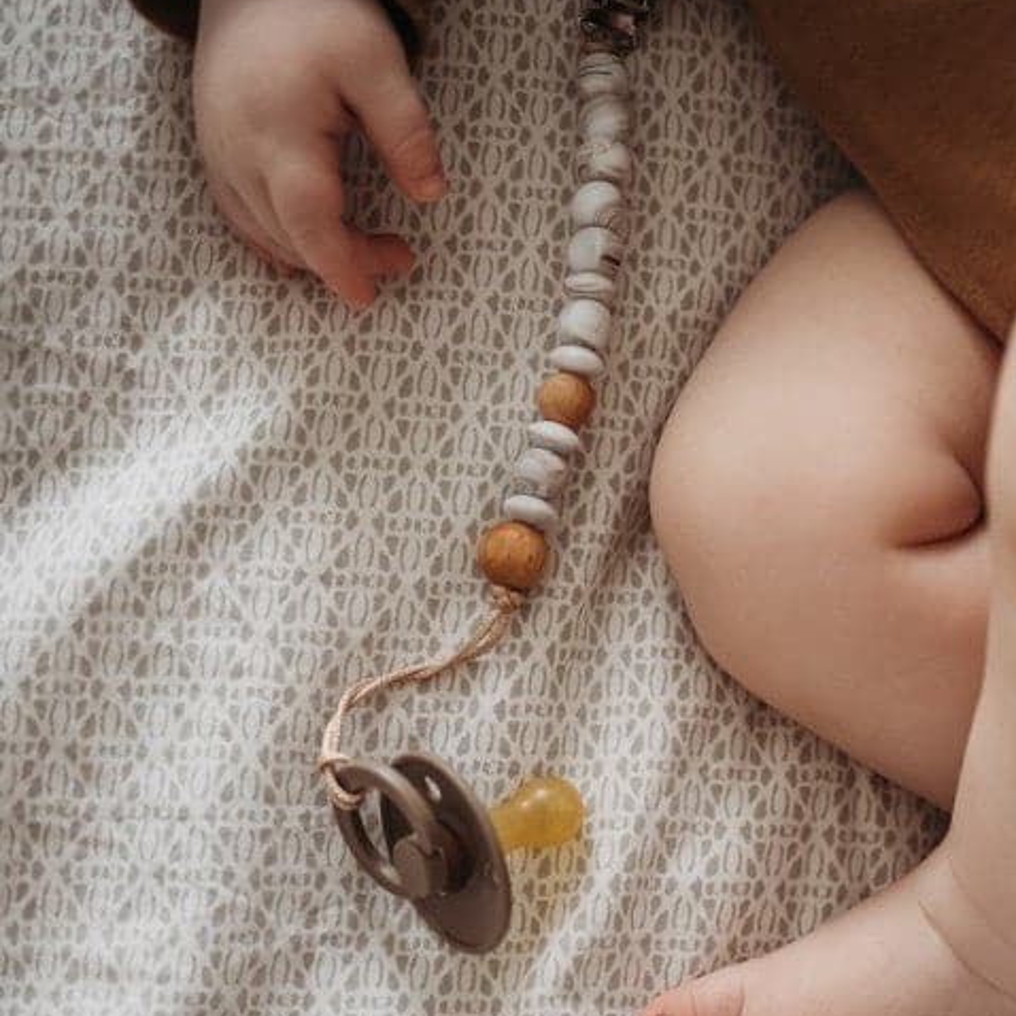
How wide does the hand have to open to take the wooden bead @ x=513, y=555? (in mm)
About 15 millimeters
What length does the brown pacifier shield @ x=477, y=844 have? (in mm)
About 42 millimeters
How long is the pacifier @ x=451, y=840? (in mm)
About 49 millimeters
